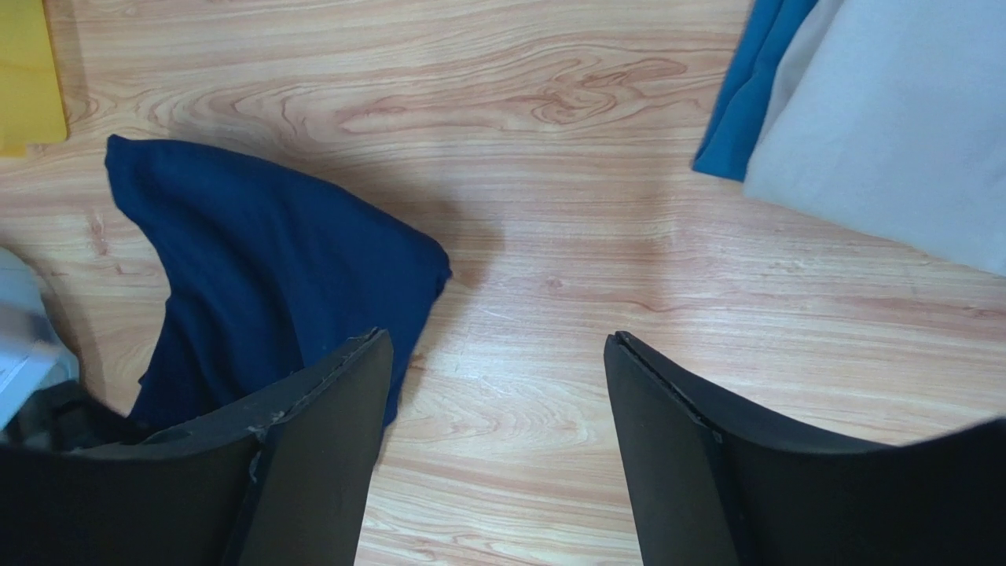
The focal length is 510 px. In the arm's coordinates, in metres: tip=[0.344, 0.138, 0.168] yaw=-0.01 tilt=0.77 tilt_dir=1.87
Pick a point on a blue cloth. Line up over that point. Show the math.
Blue cloth: pixel (299, 270)
Going straight down, the gripper lands at: (573, 270)
Offset right in the image: about -0.169 m
Offset up in the image: about -0.003 m
Image right, in the arm's axes = (cos(yaw), sin(yaw)) = (cos(-0.01), sin(-0.01)) = (1.000, -0.010)
Image up, in the arm's axes = (-sin(yaw), cos(yaw)) = (0.010, 1.000)
Move = offset right * image right + offset up * image up = -0.169 * (1.000, -0.010) + (-0.003) * (0.010, 1.000) = (-0.169, -0.001) m
Target = tip + move = (0.344, 0.138) + (-0.169, -0.001) = (0.175, 0.137) m
Distance to move = sqrt((-0.169)^2 + (-0.001)^2) = 0.169 m
Lined up before the move (within 0.02 m)? 0.169 >= 0.02, so no
